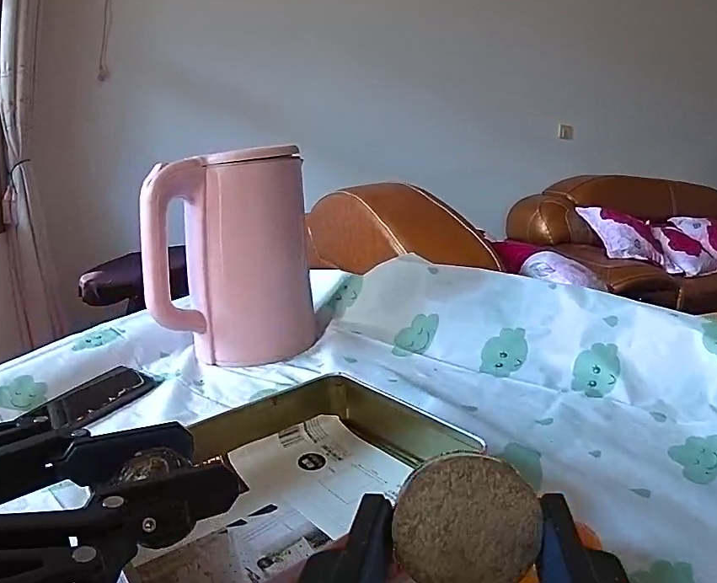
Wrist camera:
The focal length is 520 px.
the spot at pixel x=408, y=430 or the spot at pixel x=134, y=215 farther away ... spot at pixel x=134, y=215
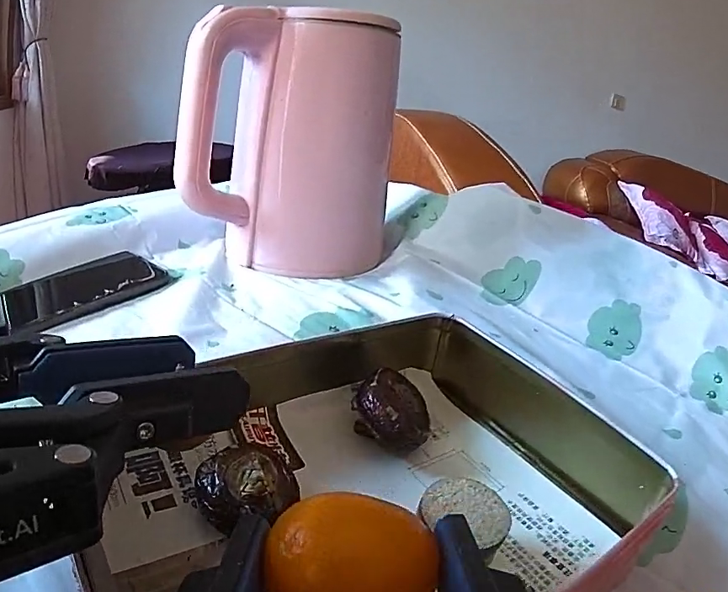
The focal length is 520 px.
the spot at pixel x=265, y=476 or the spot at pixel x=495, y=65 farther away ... spot at pixel x=495, y=65
